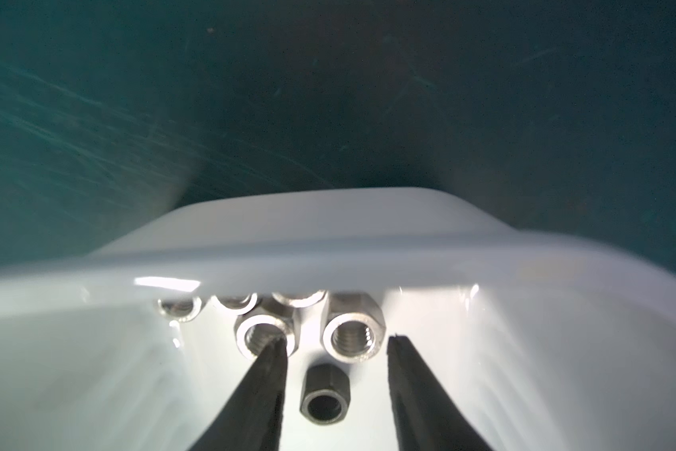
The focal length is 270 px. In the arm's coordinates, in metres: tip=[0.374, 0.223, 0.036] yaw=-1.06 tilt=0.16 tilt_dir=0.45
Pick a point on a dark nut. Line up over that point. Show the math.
Dark nut: pixel (325, 396)
Going straight down, the gripper lands at: (330, 347)
Gap right in the picture: about -0.002 m
Gap up in the picture: about -0.028 m
Picture right, in the arm's axes = (cos(yaw), sin(yaw)) = (cos(-1.06), sin(-1.06)) = (0.489, -0.872)
Picture up, in the arm's axes = (-sin(yaw), cos(yaw)) = (0.872, 0.489)
Move = gap right * picture right + gap up * picture up = -0.002 * (0.489, -0.872) + (-0.028) * (0.872, 0.489) = (-0.025, -0.012) m
New position = tip + move = (0.374, 0.223) + (-0.025, -0.012) = (0.349, 0.211) m
Distance to move = sqrt((-0.025)^2 + (-0.012)^2) = 0.028 m
Lined up before moving (within 0.02 m)? 0.028 >= 0.02, so no
